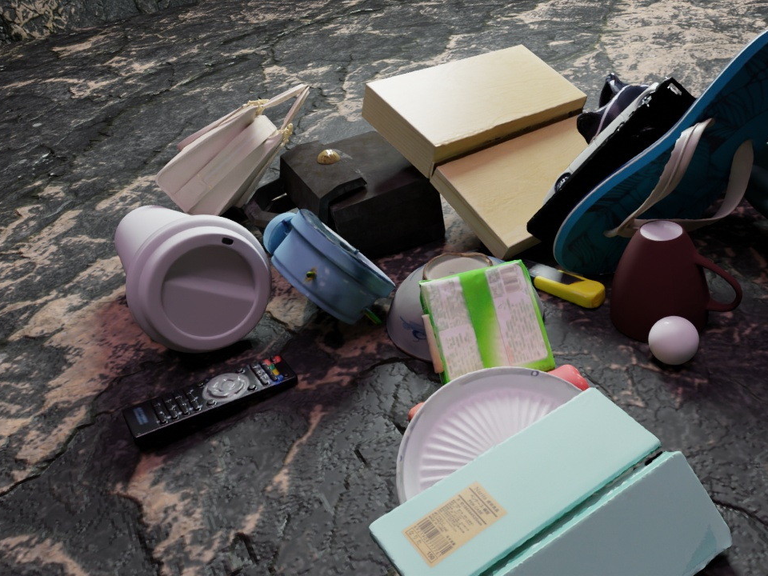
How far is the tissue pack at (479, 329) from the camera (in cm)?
61.7
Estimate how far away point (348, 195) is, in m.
0.808
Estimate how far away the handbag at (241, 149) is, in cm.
89.7
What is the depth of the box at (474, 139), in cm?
83.9
